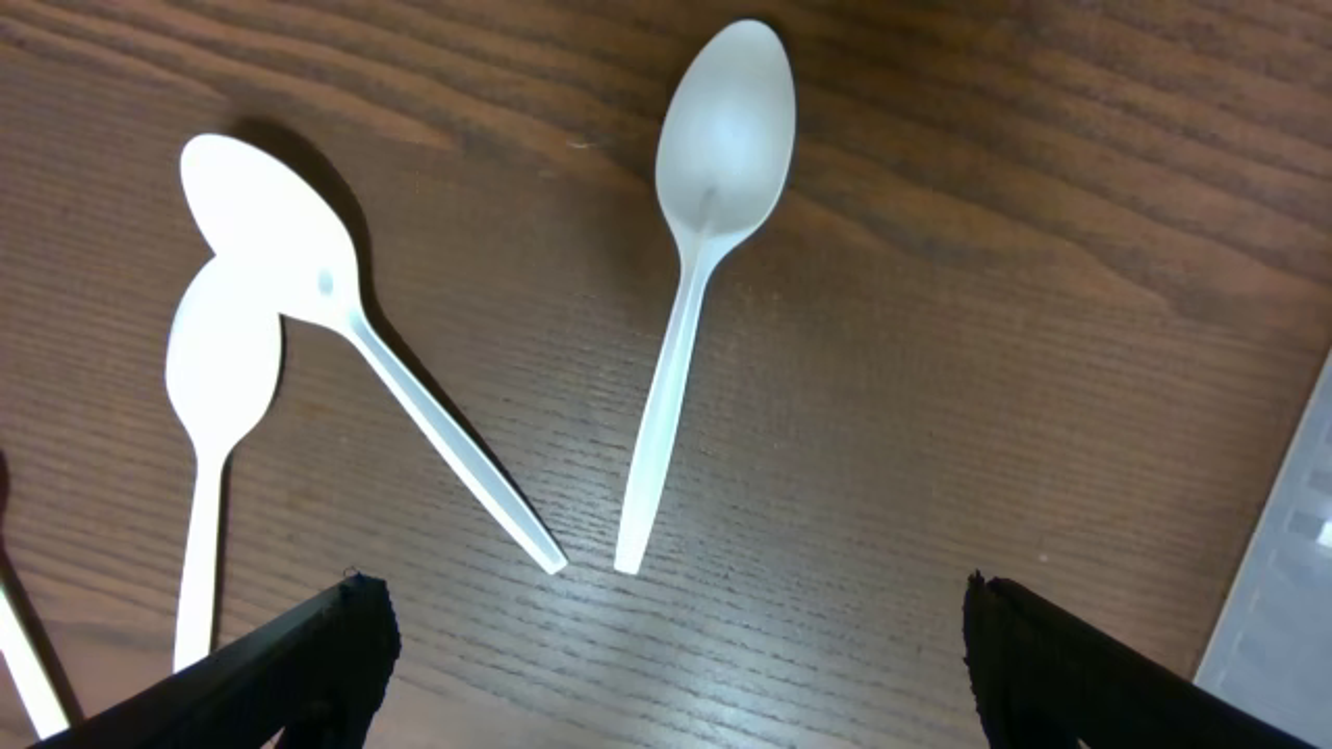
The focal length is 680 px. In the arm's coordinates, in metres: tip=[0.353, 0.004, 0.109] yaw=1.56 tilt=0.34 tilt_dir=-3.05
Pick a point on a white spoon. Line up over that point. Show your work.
White spoon: at (223, 350)
Going straight down, the gripper lands at: (683, 437)
Offset right in the image: about -0.148 m
Offset up in the image: about 0.026 m
Image right, in the arm's axes = (cos(yaw), sin(yaw)) = (cos(1.56), sin(1.56)) = (0.011, 1.000)
Image up, in the arm's axes = (-sin(yaw), cos(yaw)) = (-1.000, 0.011)
Move = offset right * image right + offset up * image up = -0.148 * (0.011, 1.000) + 0.026 * (-1.000, 0.011) = (-0.028, -0.148) m
Goal = tip + move = (0.353, 0.004) + (-0.028, -0.148) = (0.325, -0.144) m
Length of the move = sqrt((-0.028)^2 + (-0.148)^2) = 0.151 m
Lined up before the move (within 0.02 m)? 0.151 >= 0.02, so no
